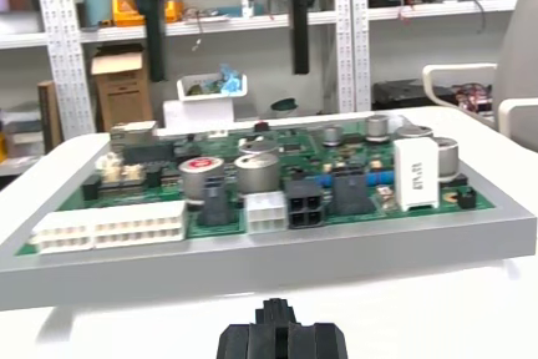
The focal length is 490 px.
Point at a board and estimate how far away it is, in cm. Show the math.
Location: (287, 201)
Edge pixels: (39, 222), (495, 185)
Apparent size = √((495 - 39)² + (222 - 185)²) = 457 px
Actual size ≈ 18.2 cm
Depth = focal length × actual size / apparent size = 490 × 18.2 / 457 = 19.5 cm
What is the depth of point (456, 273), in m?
0.188
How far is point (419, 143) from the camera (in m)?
0.186
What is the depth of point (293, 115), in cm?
276.5
